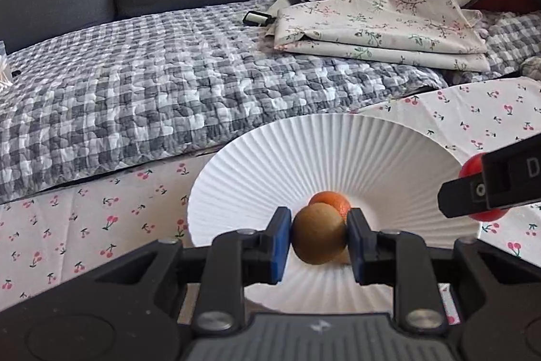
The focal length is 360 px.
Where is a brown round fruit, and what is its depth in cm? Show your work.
Position in the image: (317, 225)
Edge pixels: (318, 203), (318, 264)
Span in the image = 264 − 203 = 61 px
True span ≈ 2.6 cm
Depth = focal length × true span ÷ span in the image = 360 × 2.6 ÷ 61 = 15.3 cm
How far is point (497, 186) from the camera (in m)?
0.103
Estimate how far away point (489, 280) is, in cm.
7.0
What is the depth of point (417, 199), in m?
0.276
